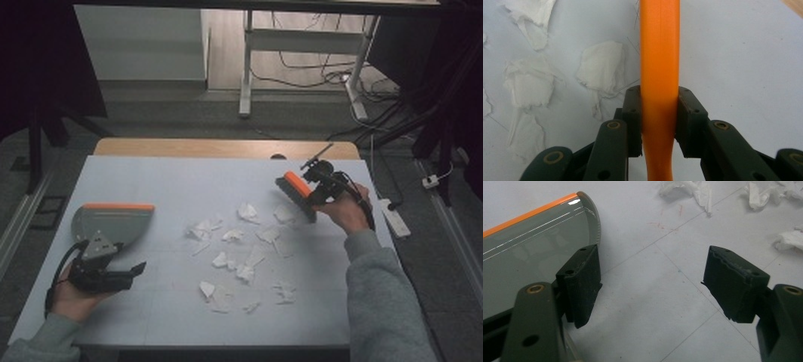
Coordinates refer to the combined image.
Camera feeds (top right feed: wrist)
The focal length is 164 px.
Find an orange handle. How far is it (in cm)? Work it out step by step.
Position in the image: (659, 75)
Edge pixels: (641, 90), (678, 90)
Size in pixels = 678 - 641 = 37 px
True size ≈ 2.0 cm
Distance = focal length * true size / size in pixels = 164 * 2.0 / 37 = 8.9 cm
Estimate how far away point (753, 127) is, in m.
0.18
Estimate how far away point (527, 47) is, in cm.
15.9
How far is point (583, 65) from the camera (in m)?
0.16
